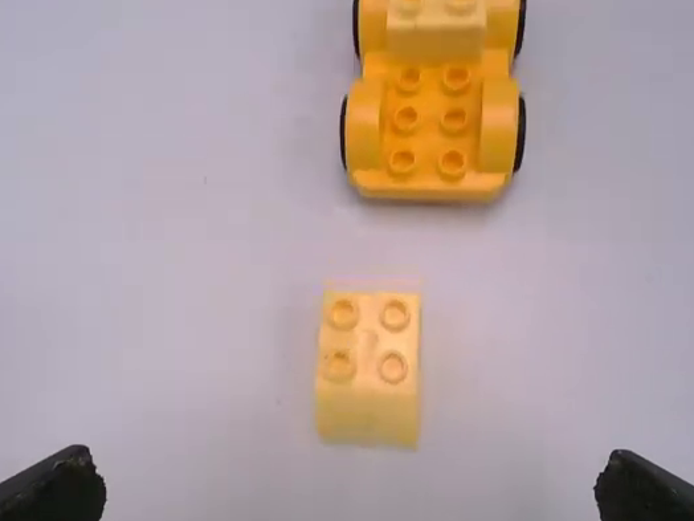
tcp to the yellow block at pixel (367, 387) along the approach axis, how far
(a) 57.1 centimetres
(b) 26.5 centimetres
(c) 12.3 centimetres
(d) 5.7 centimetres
(d) 5.7 centimetres
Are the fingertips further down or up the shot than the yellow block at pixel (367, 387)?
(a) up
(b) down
(b) down
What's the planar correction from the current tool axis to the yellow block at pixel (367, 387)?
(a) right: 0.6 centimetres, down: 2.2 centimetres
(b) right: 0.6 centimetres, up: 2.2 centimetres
(a) right: 0.6 centimetres, down: 2.2 centimetres
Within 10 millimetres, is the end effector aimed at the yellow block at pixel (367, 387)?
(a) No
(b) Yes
(a) No
